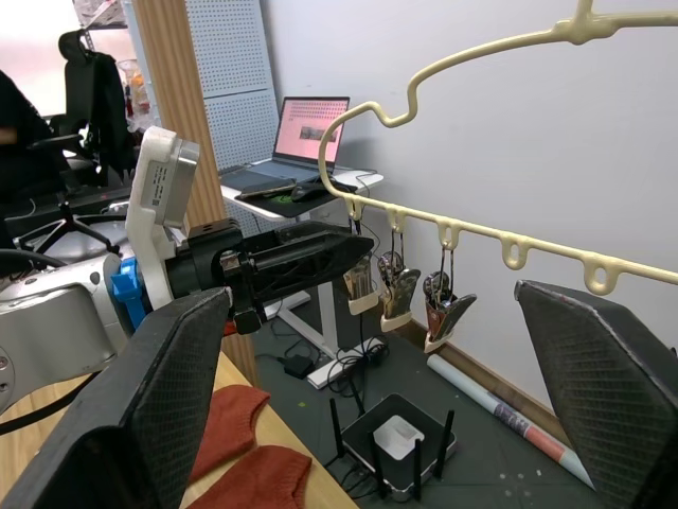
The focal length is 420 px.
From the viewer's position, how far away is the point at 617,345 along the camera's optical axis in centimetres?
6.9

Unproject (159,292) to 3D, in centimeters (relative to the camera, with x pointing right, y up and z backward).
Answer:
(-9.2, -2.1, -21.1)

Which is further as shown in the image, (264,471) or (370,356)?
(370,356)

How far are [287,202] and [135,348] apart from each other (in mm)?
1049

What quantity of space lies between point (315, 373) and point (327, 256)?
110.6 cm

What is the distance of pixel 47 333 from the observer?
0.698 feet

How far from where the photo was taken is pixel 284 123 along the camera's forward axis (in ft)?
4.783

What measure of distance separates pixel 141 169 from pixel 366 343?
4.123 ft

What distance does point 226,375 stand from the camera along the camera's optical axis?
1.563 feet

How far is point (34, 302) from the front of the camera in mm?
208

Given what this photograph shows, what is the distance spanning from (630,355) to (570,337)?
0.056 ft

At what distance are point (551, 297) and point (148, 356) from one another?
83mm

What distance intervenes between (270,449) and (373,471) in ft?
2.241

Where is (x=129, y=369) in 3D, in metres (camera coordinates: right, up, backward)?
(-0.033, -0.019, -0.066)

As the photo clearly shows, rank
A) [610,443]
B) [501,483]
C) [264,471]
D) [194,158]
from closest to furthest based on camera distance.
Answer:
1. [610,443]
2. [194,158]
3. [264,471]
4. [501,483]

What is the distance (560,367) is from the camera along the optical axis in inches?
3.43

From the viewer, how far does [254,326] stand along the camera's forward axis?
230 millimetres

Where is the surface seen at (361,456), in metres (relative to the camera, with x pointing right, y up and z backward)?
(0.056, -0.498, -1.002)

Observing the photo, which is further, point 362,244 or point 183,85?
point 183,85

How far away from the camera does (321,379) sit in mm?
1252

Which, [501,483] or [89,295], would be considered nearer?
[89,295]

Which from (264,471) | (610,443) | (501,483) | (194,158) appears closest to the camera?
(610,443)

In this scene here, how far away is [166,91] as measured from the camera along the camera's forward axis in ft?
1.378
